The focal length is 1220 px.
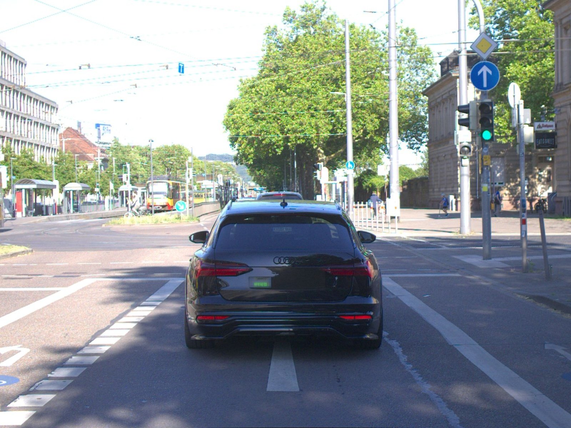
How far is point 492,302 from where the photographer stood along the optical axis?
54.3ft

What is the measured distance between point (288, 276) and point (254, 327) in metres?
0.52

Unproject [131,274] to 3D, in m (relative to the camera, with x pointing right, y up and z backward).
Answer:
(-2.82, -1.11, -22.54)

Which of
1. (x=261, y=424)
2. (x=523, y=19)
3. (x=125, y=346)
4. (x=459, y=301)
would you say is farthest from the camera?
(x=523, y=19)

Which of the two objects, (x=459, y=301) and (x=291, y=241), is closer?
(x=291, y=241)

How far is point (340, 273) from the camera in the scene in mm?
10483

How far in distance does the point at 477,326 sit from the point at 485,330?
492 mm

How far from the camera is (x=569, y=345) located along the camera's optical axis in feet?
39.5

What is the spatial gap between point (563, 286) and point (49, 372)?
9.98 metres

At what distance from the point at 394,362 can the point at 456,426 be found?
10.0ft

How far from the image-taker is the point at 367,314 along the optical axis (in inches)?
416

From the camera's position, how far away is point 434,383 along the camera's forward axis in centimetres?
1002

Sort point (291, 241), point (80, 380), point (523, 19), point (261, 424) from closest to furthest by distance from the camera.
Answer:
1. point (261, 424)
2. point (80, 380)
3. point (291, 241)
4. point (523, 19)

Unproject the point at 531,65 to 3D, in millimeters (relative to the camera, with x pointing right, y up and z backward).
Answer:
(15012, 9017, -74293)

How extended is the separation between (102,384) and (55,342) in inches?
113

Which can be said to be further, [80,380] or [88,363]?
[88,363]

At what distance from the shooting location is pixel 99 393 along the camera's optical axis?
9310 mm

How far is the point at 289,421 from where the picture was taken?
827cm

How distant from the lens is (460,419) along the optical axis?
833 cm

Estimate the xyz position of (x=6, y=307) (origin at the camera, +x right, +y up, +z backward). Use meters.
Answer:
(-3.67, -1.23, -16.12)

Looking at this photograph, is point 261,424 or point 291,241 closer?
point 261,424

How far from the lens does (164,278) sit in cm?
2157

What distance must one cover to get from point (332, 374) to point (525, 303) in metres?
6.87
